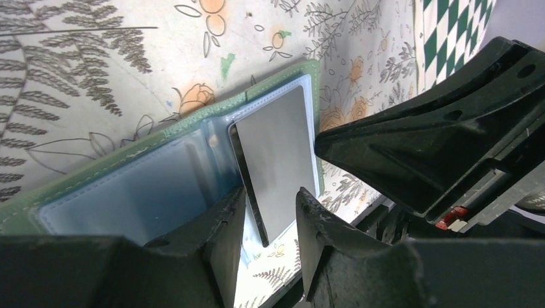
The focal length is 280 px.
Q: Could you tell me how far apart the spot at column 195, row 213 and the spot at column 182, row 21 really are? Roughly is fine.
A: 85 mm
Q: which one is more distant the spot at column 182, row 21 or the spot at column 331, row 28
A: the spot at column 331, row 28
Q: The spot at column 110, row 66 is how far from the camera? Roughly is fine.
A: 95 mm
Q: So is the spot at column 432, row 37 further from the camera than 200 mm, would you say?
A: yes
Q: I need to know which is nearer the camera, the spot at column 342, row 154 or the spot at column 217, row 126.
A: the spot at column 217, row 126
